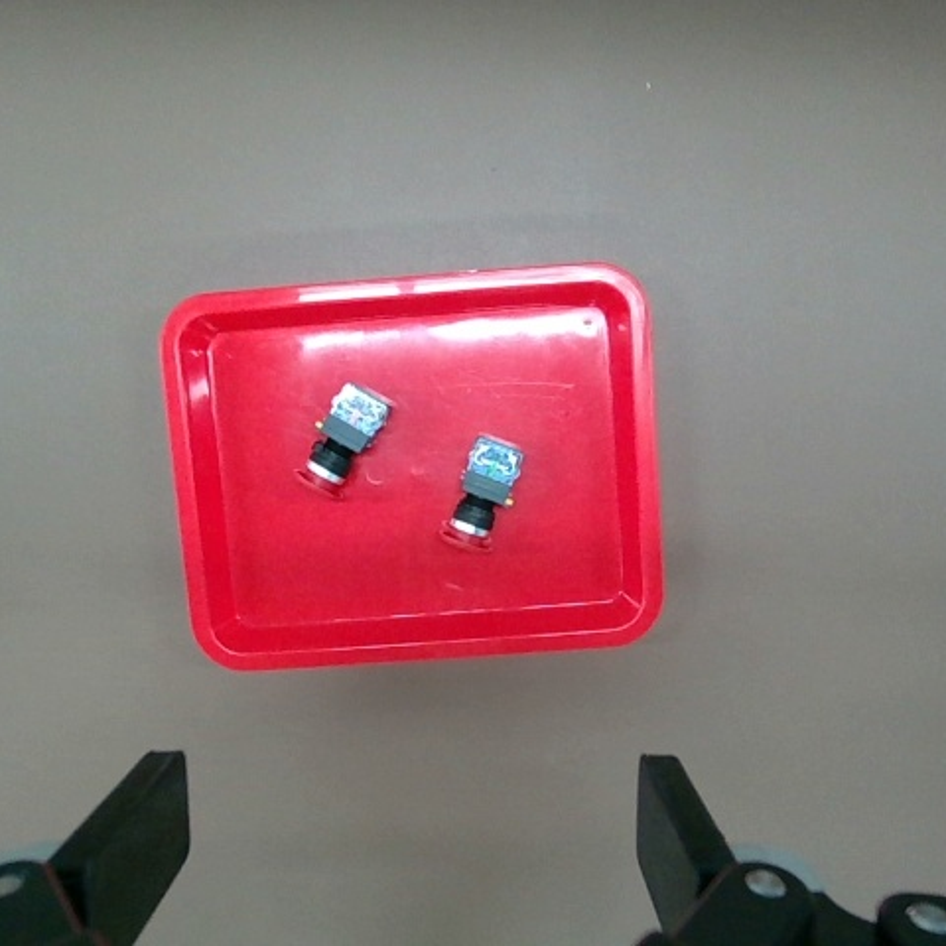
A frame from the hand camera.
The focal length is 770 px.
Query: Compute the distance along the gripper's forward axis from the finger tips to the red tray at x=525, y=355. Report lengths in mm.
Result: Roughly 388 millimetres
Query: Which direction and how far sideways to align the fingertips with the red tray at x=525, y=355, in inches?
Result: 2.1 inches to the right
